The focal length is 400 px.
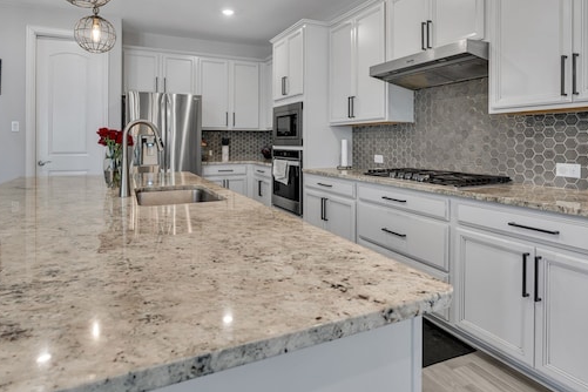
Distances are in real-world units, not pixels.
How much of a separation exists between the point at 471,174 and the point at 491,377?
1.36 meters

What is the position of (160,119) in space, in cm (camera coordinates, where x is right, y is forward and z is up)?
(-153, 449, 88)

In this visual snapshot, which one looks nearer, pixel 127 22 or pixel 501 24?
pixel 501 24

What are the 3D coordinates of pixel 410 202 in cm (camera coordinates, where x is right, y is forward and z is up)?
(73, 254, -4)

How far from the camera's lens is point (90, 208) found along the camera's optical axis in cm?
147

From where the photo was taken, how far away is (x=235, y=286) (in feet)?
2.20

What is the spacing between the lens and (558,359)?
1.75 m

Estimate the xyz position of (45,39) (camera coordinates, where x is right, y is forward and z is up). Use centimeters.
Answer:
(-260, 409, 164)

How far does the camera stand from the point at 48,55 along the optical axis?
13.5 feet

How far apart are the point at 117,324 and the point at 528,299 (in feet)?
6.23

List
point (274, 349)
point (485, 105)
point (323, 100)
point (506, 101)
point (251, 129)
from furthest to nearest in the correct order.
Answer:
point (251, 129), point (323, 100), point (485, 105), point (506, 101), point (274, 349)

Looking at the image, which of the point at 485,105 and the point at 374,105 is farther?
the point at 374,105

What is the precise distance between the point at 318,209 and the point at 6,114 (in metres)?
3.30

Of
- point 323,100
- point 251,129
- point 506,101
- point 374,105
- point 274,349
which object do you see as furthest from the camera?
point 251,129

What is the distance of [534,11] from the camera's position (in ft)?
6.81

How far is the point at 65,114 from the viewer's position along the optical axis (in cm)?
420

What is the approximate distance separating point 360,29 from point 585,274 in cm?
259

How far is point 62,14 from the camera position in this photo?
4106mm

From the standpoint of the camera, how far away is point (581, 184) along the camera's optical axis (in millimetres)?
2191

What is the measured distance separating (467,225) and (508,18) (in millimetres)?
1167

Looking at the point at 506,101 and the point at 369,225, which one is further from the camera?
the point at 369,225

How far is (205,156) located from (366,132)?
7.87 feet

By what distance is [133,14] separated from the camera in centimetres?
421
